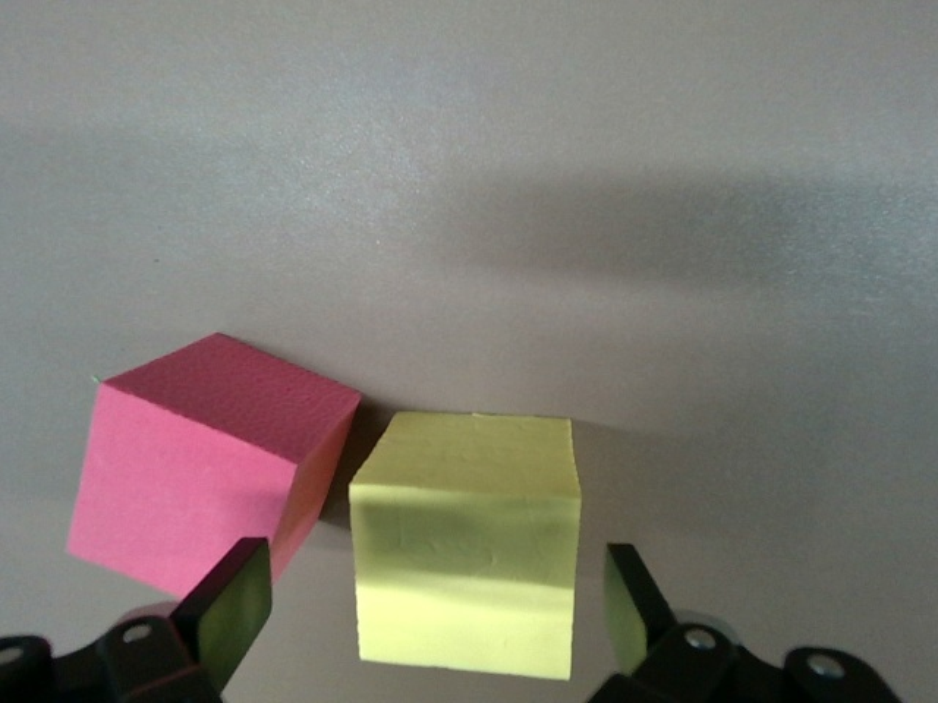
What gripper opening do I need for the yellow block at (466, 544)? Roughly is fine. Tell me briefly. Probably around 62 mm.
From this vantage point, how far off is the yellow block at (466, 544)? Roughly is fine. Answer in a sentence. It's 157 mm away.
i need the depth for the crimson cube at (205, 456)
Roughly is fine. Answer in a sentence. That's 158 mm.
